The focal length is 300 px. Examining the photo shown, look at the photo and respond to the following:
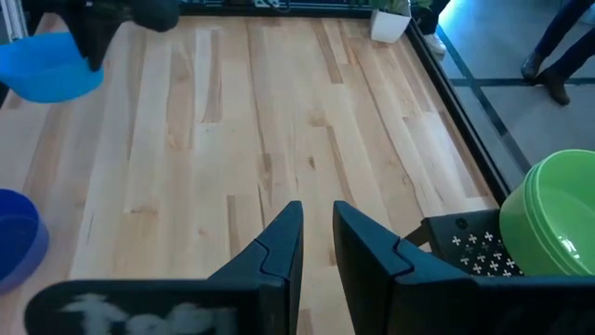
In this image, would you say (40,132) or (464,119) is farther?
(464,119)

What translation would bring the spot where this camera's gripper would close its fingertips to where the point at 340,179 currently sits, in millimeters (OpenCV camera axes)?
(56, 0, 340)

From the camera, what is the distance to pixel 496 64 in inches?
82.25

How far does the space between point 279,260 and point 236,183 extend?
36.8cm

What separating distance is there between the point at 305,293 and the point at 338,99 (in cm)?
32.9

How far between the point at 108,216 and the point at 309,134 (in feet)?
0.987

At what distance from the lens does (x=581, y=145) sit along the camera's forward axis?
1.763 metres

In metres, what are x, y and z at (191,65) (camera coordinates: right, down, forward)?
(-0.186, -0.179, 0.535)

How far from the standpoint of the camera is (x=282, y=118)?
1.629 ft

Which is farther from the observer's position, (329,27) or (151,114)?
(329,27)

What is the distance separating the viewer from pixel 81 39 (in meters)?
0.336

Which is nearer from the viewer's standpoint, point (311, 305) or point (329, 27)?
point (311, 305)

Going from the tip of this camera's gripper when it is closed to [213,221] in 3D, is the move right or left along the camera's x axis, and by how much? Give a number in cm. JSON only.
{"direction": "left", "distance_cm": 11.7}

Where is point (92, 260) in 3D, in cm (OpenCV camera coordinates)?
(-23.6, 10.9, 34.8)

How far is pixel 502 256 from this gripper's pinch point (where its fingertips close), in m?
0.221

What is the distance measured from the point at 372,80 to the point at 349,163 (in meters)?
0.200

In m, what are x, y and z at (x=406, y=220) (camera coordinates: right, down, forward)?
(0.157, 0.076, 0.428)

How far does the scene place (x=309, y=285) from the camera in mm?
365

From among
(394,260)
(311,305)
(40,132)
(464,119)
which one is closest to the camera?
(394,260)

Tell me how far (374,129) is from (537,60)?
2201 mm

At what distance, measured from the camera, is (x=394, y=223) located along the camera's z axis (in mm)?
422

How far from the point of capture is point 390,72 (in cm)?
59.3

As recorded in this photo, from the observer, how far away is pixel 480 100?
6.142 ft

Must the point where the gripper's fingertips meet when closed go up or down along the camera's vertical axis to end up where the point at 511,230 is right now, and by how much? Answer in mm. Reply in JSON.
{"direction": "down", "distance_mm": 34}

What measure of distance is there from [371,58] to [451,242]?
455 mm

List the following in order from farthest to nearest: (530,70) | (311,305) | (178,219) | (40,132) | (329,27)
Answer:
(530,70) > (329,27) > (40,132) > (178,219) > (311,305)

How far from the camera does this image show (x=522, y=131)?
1765mm
